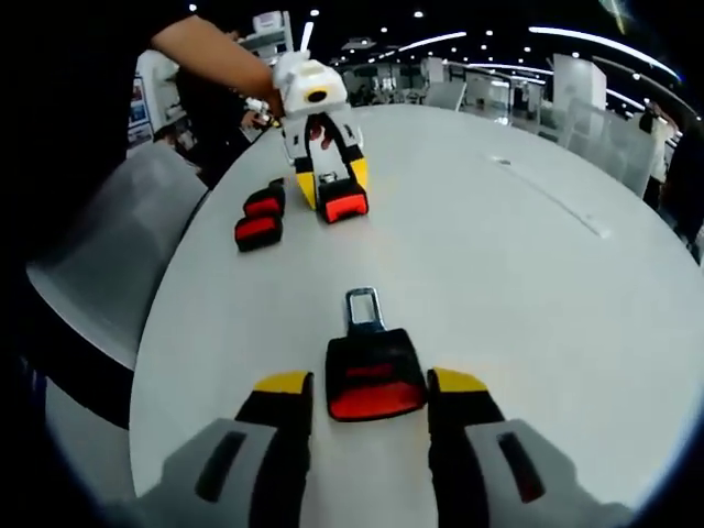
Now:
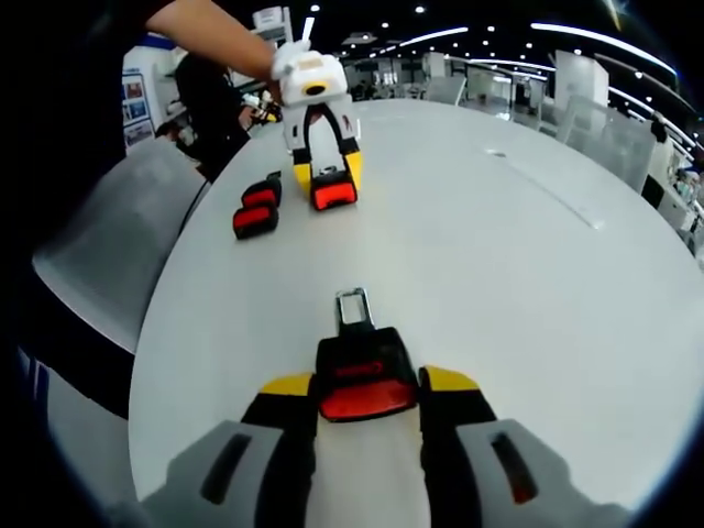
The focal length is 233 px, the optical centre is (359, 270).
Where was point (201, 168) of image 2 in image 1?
[201, 175]
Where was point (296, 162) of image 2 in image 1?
[298, 171]
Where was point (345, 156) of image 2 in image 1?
[350, 164]
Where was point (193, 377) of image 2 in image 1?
[197, 395]
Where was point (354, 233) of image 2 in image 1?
[363, 244]
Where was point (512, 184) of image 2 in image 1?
[517, 191]
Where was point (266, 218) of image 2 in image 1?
[271, 229]
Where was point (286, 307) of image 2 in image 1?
[295, 322]
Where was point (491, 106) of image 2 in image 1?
[489, 110]
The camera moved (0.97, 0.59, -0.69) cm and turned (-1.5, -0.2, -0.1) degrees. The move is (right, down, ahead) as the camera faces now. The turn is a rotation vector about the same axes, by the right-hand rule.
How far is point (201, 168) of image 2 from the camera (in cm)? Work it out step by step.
Same point in image 1: (201, 175)
Lens distortion: too large to triangulate
Estimated depth ≈ 108.7 cm
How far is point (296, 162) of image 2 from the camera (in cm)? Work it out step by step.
Same point in image 1: (298, 171)
Lens distortion: too large to triangulate
Estimated depth ≈ 25.6 cm
